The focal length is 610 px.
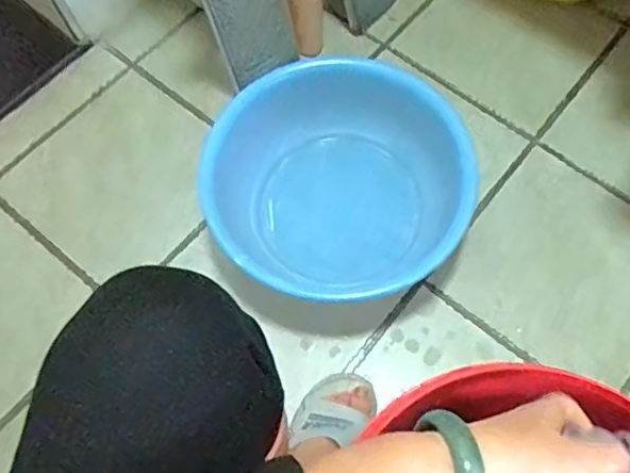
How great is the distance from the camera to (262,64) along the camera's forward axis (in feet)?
3.129

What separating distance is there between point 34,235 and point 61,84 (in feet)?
0.841

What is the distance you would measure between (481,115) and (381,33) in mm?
237

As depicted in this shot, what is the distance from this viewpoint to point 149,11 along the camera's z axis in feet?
3.542

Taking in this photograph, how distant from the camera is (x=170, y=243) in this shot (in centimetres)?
96.9

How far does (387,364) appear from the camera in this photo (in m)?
0.807

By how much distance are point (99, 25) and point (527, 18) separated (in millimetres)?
736

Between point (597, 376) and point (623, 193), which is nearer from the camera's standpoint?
point (597, 376)

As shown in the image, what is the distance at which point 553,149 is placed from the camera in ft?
3.037

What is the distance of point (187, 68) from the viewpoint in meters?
1.065

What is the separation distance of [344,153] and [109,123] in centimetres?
38.1

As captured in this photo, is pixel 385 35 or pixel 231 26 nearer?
pixel 231 26

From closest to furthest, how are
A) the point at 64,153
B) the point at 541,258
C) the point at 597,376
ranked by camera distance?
the point at 597,376 < the point at 541,258 < the point at 64,153

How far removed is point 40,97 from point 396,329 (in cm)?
67.8

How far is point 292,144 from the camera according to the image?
2.892 ft

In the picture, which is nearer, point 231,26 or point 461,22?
point 231,26

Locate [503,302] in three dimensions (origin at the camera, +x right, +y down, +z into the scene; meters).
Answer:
(0.266, 0.092, 0.840)

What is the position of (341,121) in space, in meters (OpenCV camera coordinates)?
(0.038, -0.165, 0.872)

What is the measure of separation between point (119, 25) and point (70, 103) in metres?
0.182

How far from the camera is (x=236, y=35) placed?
35.12 inches

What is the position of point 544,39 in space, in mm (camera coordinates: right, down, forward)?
(394, -337, 1019)

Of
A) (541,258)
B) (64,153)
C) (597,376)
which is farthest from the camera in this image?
(64,153)

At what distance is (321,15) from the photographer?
38.61 inches
